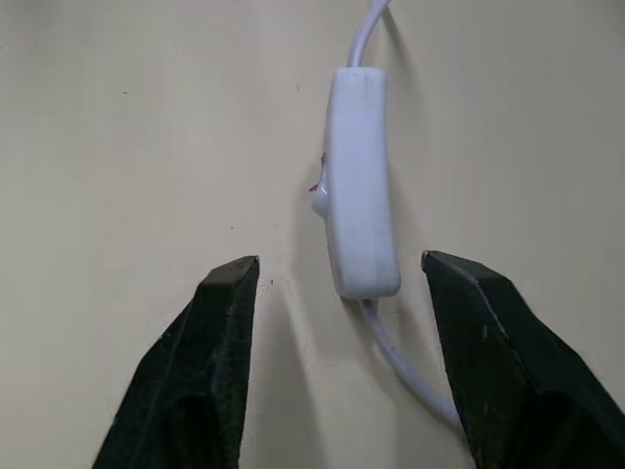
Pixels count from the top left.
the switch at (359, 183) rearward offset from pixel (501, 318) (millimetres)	32
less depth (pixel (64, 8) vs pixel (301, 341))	pixel (301, 341)
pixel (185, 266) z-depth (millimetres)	129
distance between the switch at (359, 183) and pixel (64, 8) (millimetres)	178
